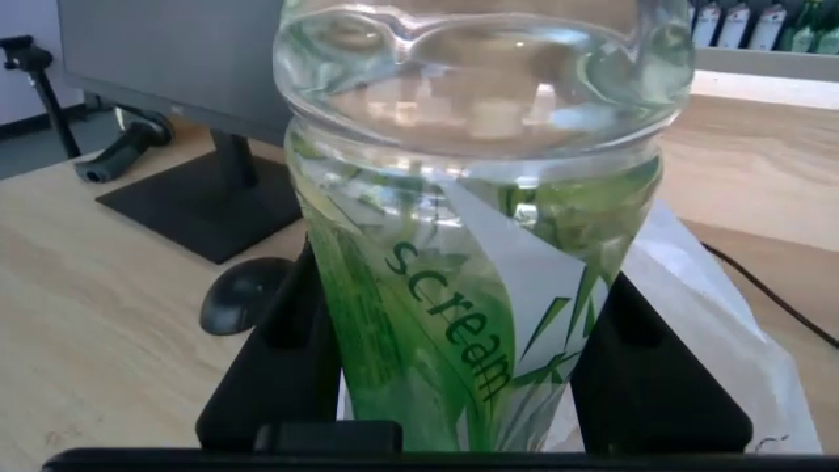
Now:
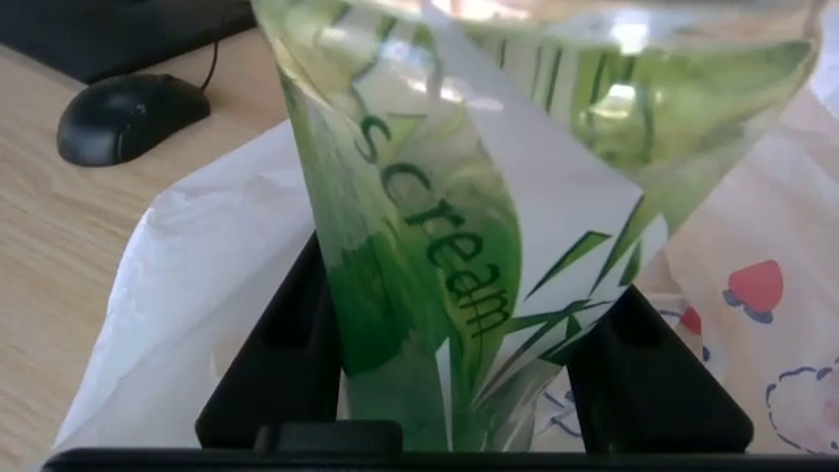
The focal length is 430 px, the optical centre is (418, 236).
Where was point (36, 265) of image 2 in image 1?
[188, 421]
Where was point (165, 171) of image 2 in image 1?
hidden
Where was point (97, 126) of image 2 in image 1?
[230, 303]
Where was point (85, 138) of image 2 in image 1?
[220, 312]
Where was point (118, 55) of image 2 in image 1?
[237, 237]
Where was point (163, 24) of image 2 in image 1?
[267, 206]
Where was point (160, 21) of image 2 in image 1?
[265, 204]
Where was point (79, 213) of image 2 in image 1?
[214, 374]
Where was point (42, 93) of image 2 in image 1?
[185, 273]
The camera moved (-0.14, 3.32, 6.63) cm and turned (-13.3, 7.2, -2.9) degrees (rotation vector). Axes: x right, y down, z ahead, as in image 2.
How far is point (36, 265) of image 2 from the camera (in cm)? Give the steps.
Same point in image 1: (188, 421)
Lens distortion: small
Corrected for the turn = (188, 421) rotated by (13.3, -7.2, 2.9) degrees = (125, 308)
Shift in x = 125 - 36 = 89 px
Pixels from centre = 125 - 418 = -293 px
Depth = (focal length × move right - pixels from centre × move ahead) / shift = (430 × (-0.14) - (-293) × 6.63) / 89 = (-60.2 - (-1942.59)) / 89 = 1882.39 / 89 = 21.2 cm
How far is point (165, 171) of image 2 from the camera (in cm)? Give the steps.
Same point in image 1: hidden, so can't triangulate
Depth by eye ≈ 26.6 cm
